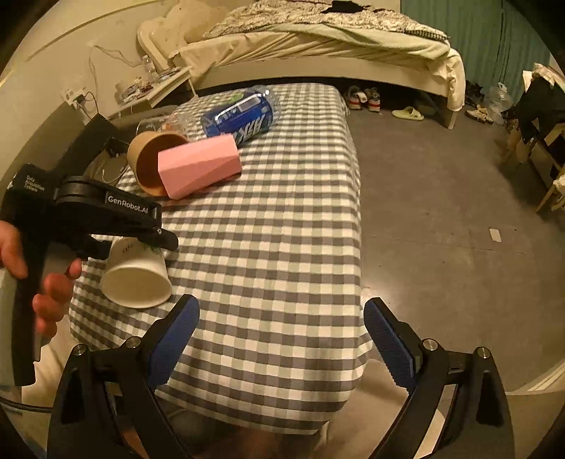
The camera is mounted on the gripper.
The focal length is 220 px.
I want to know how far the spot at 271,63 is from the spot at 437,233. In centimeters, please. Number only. 127.2
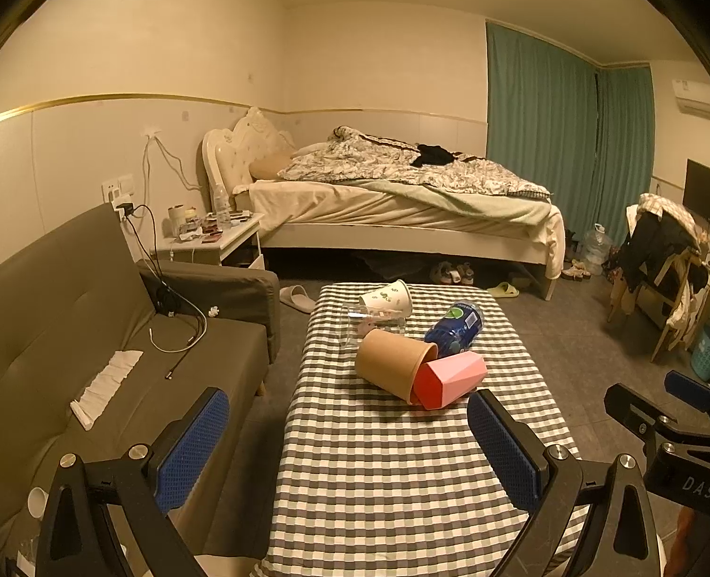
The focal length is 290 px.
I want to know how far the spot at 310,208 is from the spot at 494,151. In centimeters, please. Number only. 227.0
